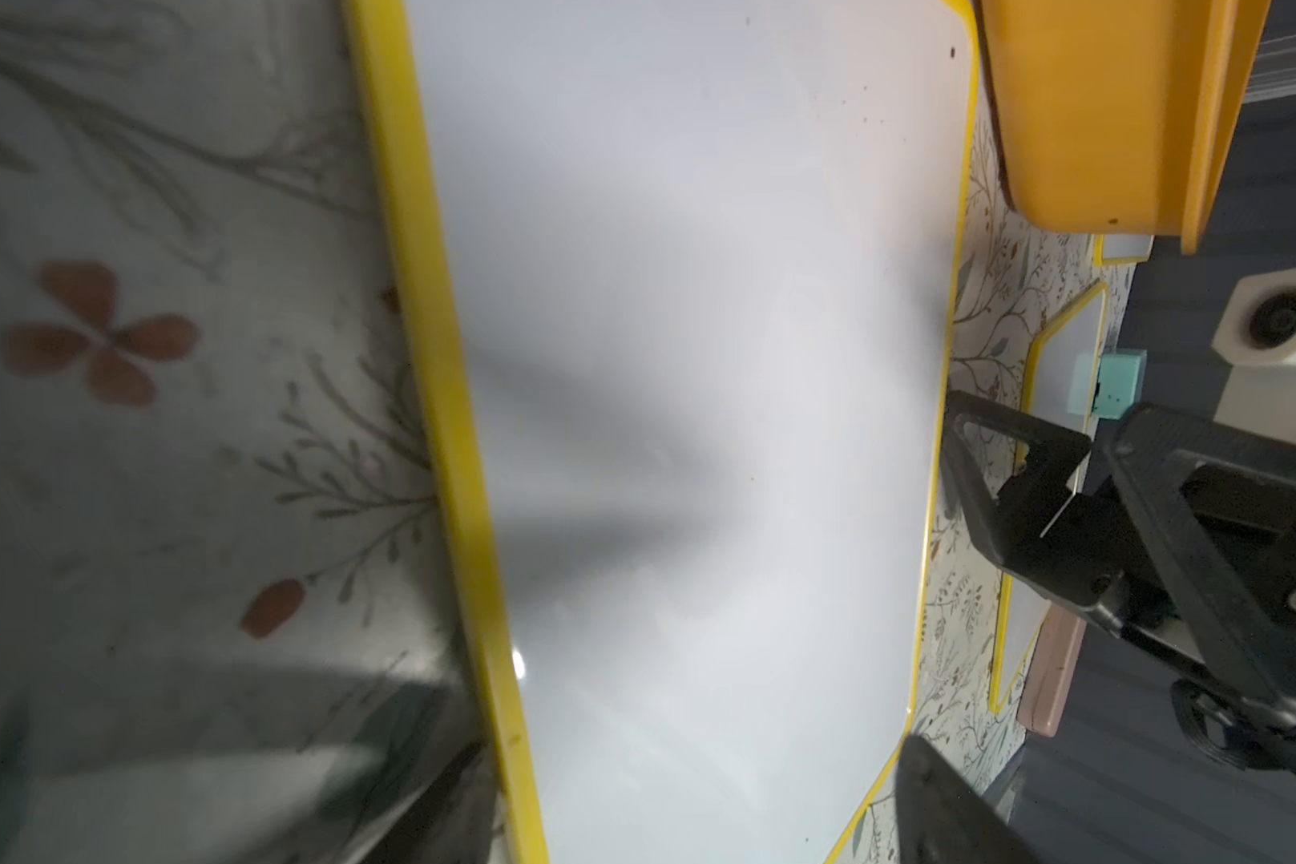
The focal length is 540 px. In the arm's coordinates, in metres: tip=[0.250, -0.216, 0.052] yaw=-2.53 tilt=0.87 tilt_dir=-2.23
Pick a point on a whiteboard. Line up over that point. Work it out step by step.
Whiteboard: at (690, 156)
Going straight down, the gripper lands at: (585, 687)
Error right in the image ≈ 0.028 m
Error up in the image ≈ 0.101 m
Image right, in the arm's axes = (cos(yaw), sin(yaw)) = (cos(-2.53), sin(-2.53)) = (-0.819, -0.574)
Image up, in the arm's axes = (-sin(yaw), cos(yaw)) = (0.574, -0.819)
Move = error right × image right + error up × image up = 0.028 × (-0.819, -0.574) + 0.101 × (0.574, -0.819) = (0.035, -0.099) m
Target = tip + move = (0.250, -0.216) + (0.035, -0.099) = (0.285, -0.315) m
Length of the move = √(0.035² + (-0.099)²) = 0.105 m
Lined up before the move (within 0.02 m)? 0.105 ≥ 0.02, so no
